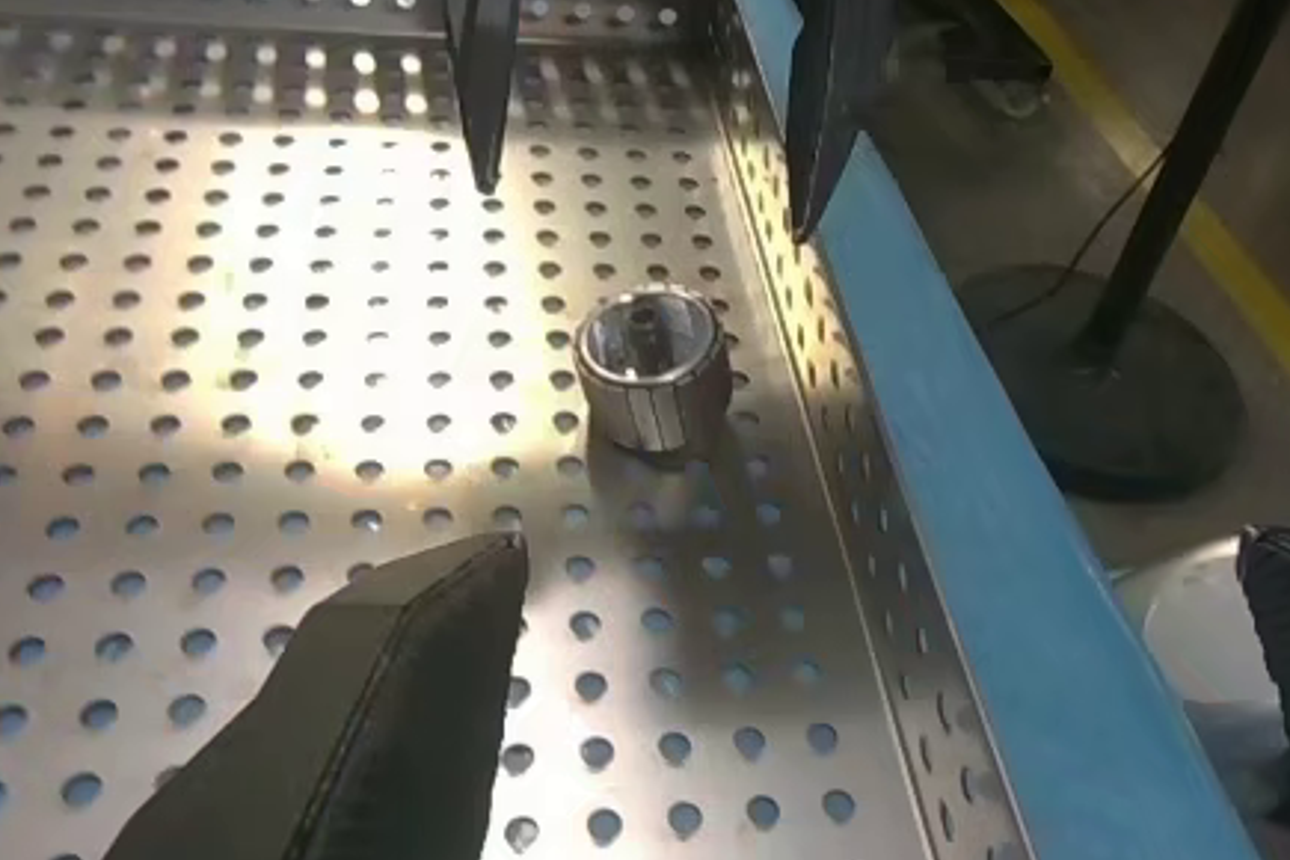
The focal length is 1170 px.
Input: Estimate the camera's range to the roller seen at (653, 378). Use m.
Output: I'd estimate 0.26 m.
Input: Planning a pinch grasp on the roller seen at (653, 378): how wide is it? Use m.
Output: That'd be about 0.03 m.
